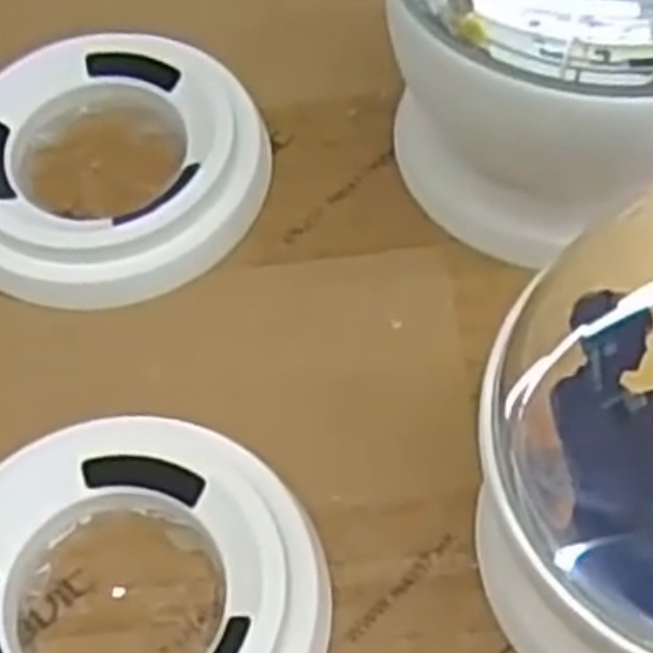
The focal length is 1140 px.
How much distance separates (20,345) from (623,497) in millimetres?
127

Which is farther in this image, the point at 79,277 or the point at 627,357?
the point at 79,277

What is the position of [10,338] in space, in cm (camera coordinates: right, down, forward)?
(-6.6, 0.3, 23.6)

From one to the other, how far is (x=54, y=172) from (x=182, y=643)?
0.12m

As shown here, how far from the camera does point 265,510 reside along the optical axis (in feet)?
0.66

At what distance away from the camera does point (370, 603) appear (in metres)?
0.20

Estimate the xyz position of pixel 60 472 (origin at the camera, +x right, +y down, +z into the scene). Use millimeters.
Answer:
(-49, 27, 206)

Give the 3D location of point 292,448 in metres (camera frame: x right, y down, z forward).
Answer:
(-0.007, 0.024, 0.219)

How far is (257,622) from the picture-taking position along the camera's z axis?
19.0cm

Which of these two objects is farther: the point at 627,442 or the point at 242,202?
the point at 242,202

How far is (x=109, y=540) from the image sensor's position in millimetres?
209

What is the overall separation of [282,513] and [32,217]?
0.282 feet

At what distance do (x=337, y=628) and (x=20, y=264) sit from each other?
101 mm

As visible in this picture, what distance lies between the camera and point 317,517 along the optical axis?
211mm

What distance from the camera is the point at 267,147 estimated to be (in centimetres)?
25.7

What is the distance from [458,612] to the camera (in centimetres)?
20.1

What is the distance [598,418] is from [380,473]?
51mm

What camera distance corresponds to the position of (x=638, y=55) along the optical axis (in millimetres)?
175

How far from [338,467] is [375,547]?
0.058 ft

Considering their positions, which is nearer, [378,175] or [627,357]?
[627,357]

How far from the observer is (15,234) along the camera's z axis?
0.24 meters
